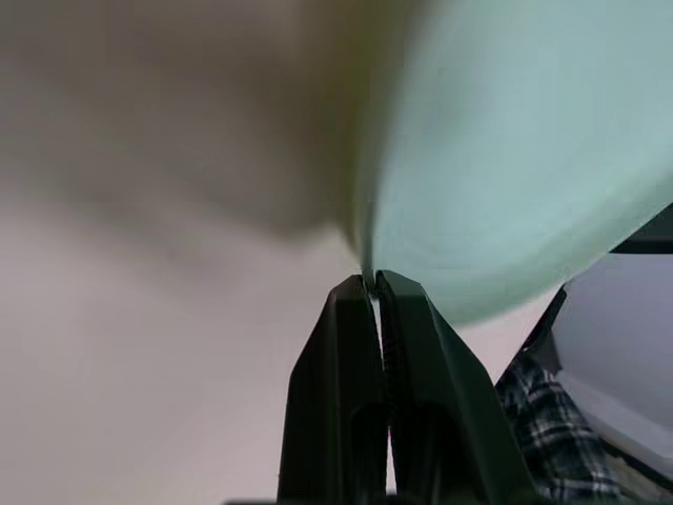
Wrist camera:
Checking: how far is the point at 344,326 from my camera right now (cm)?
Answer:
I'd say 7.6 centimetres.
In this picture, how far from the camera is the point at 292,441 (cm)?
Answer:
Roughly 6.1 centimetres from the viewpoint.
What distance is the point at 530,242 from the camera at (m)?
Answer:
Approximately 0.173 metres.
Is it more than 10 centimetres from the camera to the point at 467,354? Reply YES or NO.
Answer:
NO
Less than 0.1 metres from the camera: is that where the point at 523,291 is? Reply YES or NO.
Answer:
NO
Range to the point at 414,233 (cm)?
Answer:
13.0 centimetres.
